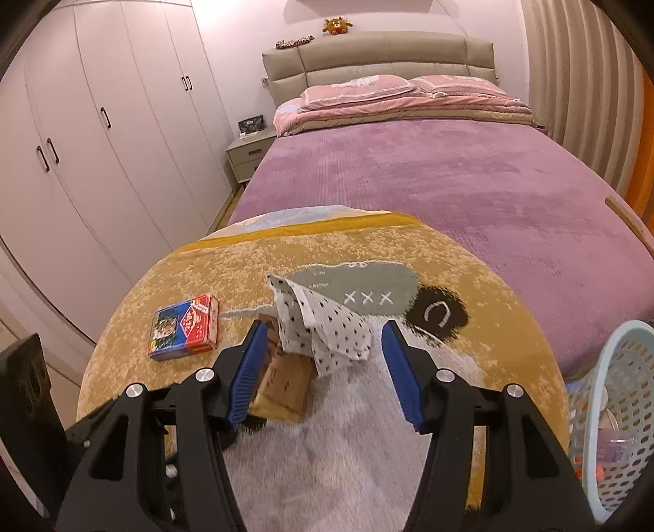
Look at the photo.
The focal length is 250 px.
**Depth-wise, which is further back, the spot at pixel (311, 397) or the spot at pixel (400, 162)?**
spot at pixel (400, 162)

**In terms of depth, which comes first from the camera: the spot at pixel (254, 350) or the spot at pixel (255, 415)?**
spot at pixel (254, 350)

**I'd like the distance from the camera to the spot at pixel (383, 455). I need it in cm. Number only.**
13.6

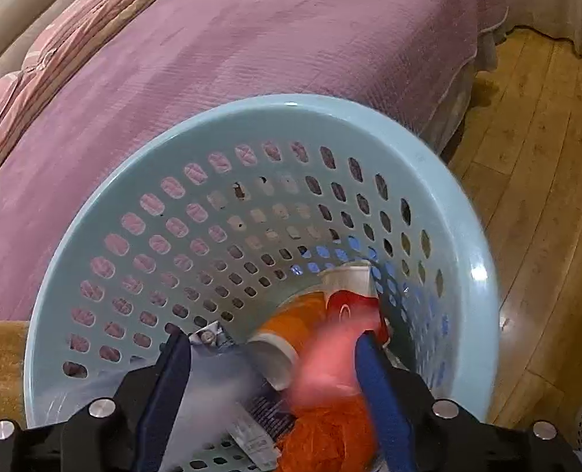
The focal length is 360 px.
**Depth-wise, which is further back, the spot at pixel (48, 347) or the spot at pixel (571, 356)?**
spot at pixel (571, 356)

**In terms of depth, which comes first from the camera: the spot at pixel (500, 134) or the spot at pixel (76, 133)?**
spot at pixel (76, 133)

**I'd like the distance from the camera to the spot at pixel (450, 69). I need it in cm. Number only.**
65.2

